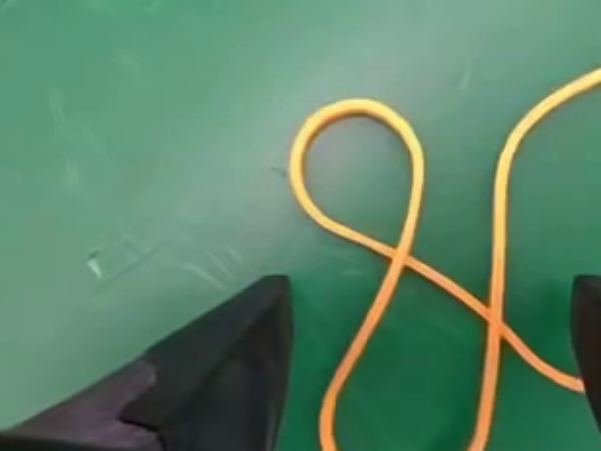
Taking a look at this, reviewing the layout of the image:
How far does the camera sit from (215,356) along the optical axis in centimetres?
7.7

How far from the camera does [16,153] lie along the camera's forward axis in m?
0.12

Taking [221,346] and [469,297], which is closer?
[221,346]

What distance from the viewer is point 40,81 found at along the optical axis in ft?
0.39

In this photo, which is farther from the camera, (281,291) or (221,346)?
(281,291)

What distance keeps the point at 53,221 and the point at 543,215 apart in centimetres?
8.8

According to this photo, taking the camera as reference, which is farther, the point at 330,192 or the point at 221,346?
the point at 330,192

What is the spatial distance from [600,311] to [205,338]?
0.186ft

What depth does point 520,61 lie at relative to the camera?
11.2 cm

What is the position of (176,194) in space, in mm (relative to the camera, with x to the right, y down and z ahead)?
(-22, -6, 117)

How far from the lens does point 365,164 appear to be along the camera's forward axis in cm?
11.4

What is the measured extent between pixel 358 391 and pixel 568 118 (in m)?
0.06

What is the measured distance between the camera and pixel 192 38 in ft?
0.39

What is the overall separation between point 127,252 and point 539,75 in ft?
0.27

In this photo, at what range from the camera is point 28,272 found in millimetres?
118

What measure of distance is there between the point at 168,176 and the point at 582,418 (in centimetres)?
8.6

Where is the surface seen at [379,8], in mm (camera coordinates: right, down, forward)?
(15, -40, 115)

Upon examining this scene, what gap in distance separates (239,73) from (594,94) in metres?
0.07

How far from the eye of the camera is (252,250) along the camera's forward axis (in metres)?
0.12

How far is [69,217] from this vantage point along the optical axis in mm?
118

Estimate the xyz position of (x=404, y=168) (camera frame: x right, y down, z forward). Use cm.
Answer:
(1.9, -1.0, 11.3)
